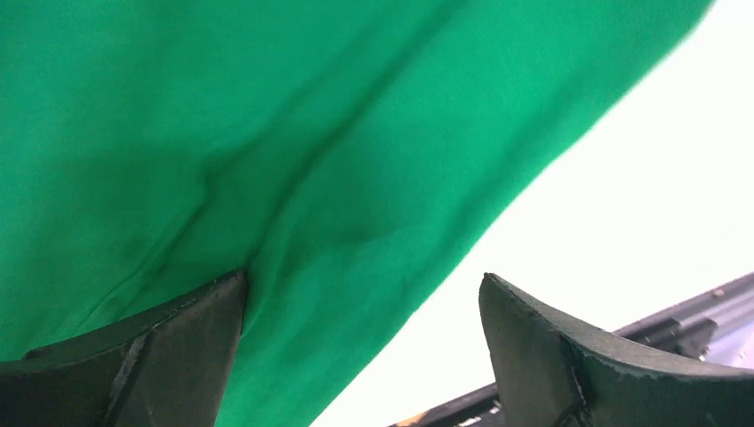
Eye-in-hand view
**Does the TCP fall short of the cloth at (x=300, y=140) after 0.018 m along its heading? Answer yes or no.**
yes

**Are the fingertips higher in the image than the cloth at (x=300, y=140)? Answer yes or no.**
no

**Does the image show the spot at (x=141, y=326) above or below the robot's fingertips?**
below

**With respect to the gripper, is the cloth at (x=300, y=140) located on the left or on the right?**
left

